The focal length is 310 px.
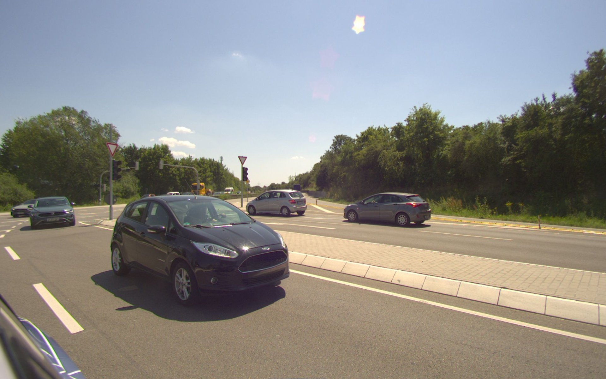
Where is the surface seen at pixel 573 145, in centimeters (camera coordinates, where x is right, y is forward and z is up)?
(1803, 2066, 277)

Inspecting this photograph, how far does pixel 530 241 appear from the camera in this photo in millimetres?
9467

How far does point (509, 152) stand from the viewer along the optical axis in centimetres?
2515

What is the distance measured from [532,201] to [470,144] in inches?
252

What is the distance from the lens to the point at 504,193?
25.3m

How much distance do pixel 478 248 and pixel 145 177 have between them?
240 feet

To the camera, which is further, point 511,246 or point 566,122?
point 566,122

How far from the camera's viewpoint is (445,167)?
30.8 meters

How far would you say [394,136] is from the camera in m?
37.7

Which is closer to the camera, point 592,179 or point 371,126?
point 592,179

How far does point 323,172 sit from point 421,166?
2518 cm

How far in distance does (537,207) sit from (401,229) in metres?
15.4

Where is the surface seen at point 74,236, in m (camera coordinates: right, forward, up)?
(-8.44, 11.87, -1.74)

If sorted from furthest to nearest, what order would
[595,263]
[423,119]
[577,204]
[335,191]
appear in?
[335,191] > [423,119] > [577,204] > [595,263]

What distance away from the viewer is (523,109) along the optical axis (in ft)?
79.8

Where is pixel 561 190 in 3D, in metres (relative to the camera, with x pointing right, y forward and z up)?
(18.67, 22.37, -0.13)

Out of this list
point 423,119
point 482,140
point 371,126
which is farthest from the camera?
point 371,126

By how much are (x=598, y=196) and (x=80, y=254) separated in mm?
27258

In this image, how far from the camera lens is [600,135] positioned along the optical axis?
2198cm

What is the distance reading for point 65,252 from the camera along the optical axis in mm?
8107

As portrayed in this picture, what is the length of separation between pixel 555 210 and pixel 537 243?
49.8 ft

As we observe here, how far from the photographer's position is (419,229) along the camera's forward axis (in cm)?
1239

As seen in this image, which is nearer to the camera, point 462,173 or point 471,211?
point 471,211
